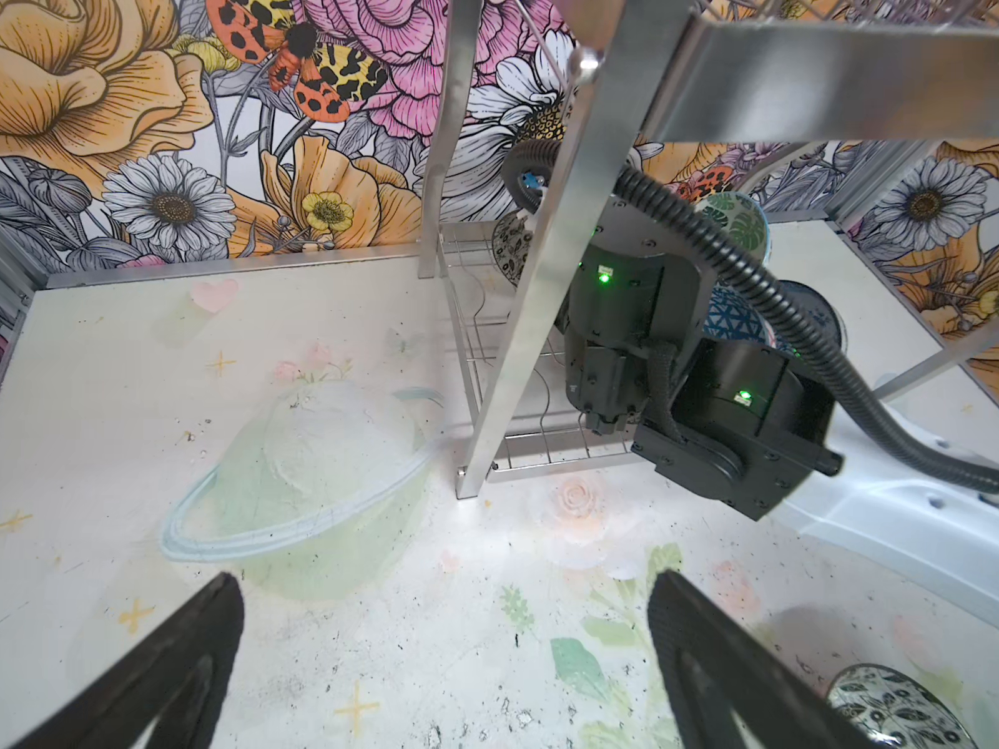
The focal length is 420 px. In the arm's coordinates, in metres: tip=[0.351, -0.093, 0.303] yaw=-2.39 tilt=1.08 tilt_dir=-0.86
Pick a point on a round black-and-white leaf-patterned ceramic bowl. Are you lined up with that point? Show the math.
Round black-and-white leaf-patterned ceramic bowl: at (878, 698)
Where the gripper would land if lowered straight down: (415, 655)
Error right in the picture ≈ 0.354 m
Error up in the picture ≈ -0.028 m
Picture right, in the arm's axes = (cos(yaw), sin(yaw)) = (cos(-2.39), sin(-2.39)) = (-0.731, -0.683)
Picture up, in the arm's axes = (-sin(yaw), cos(yaw)) = (0.683, -0.731)
Move = error right × picture right + error up × picture up = 0.354 × (-0.731, -0.683) + (-0.028) × (0.683, -0.731) = (-0.278, -0.221) m
New position = tip + move = (0.351, -0.093) + (-0.278, -0.221) = (0.073, -0.314) m
Distance to move = √((-0.278)² + (-0.221)²) = 0.355 m
Lined up (within 0.02 m)? 0.355 ≥ 0.02, so no
